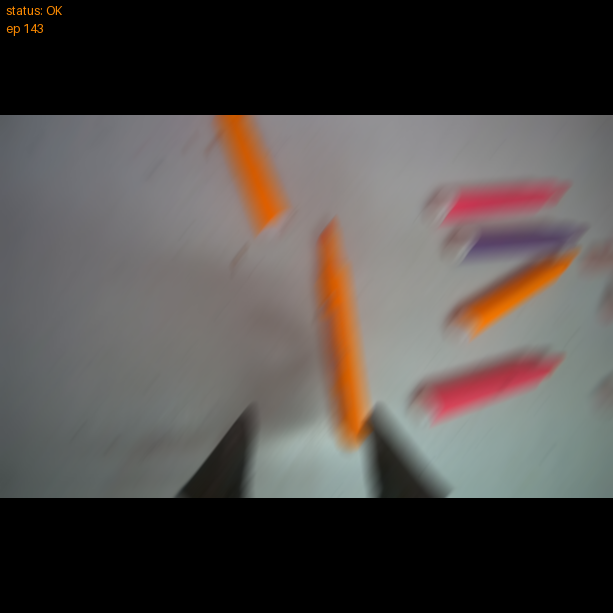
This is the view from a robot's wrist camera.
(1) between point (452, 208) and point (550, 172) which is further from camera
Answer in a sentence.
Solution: Of the pair point (452, 208) and point (550, 172), the one farther out is point (550, 172).
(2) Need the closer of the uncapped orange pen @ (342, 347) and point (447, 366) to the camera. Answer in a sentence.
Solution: Looking at the uncapped orange pen @ (342, 347) and point (447, 366), the camera sits closer to the uncapped orange pen @ (342, 347).
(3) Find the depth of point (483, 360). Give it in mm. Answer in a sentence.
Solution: By my estimate, point (483, 360) is 157 mm from the camera.
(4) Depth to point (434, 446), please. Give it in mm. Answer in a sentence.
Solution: Point (434, 446) is at a depth of 146 mm.
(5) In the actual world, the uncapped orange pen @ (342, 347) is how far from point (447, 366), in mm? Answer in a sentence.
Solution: The estimated distance from point (447, 366) to the uncapped orange pen @ (342, 347) is 85 mm.
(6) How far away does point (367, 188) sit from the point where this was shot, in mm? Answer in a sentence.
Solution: From the viewpoint of this photo, point (367, 188) is 143 mm away.
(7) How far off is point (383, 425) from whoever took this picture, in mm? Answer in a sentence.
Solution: Point (383, 425) sits 82 mm from the camera.
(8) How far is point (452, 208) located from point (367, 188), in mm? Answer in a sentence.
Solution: The segment joining point (452, 208) and point (367, 188) has a length of 57 mm.
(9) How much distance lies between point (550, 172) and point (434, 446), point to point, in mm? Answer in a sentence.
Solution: Point (550, 172) and point (434, 446) sit about 227 mm from each other.
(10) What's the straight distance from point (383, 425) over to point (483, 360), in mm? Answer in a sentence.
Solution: A straight line from point (383, 425) to point (483, 360) would be 125 mm long.
